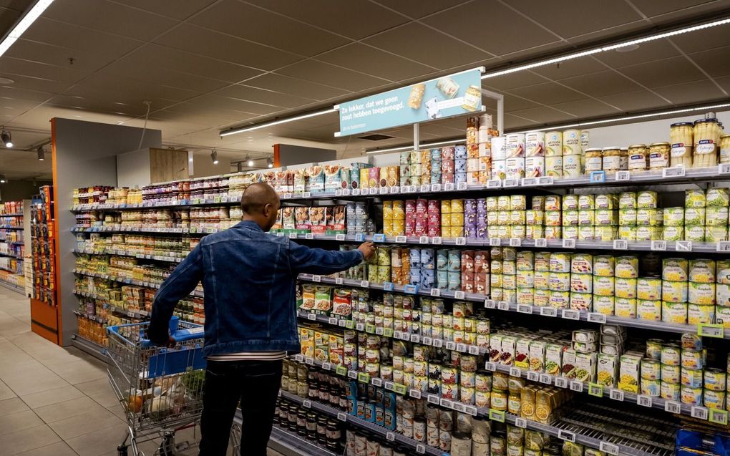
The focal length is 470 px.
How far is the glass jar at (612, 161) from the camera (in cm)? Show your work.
Opposite edges: (611, 147), (611, 172)
Real size ≈ 13.4 cm
Size in pixels = 172 - 147 = 25 px
Distance = focal length × real size / size in pixels = 470 × 13.4 / 25 = 251.9 cm
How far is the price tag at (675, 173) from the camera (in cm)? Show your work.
Opposite edges: (662, 173), (686, 171)
Real size ≈ 11.8 cm
Size in pixels = √((686 - 662)² + (173 - 171)²) = 24 px
Distance = focal length × real size / size in pixels = 470 × 11.8 / 24 = 231.1 cm
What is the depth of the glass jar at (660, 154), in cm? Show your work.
Opposite edges: (659, 143), (659, 169)
Real size ≈ 13.3 cm
Size in pixels = 169 - 143 = 26 px
Distance = focal length × real size / size in pixels = 470 × 13.3 / 26 = 240.4 cm
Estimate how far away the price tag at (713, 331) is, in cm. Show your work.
Opposite edges: (697, 329), (725, 332)
Real size ≈ 13.6 cm
Size in pixels = √((725 - 697)² + (332 - 329)²) = 28 px
Distance = focal length × real size / size in pixels = 470 × 13.6 / 28 = 228.3 cm
